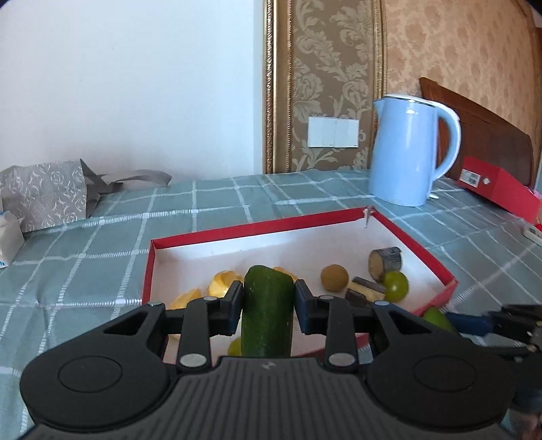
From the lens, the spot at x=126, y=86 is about 0.561 metres away.
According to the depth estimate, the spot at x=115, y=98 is 0.564 metres from the camera.
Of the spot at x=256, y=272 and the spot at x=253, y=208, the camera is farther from the spot at x=253, y=208.
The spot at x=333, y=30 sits 0.563 metres from the camera.
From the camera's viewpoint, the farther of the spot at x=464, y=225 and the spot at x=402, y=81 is the spot at x=402, y=81.
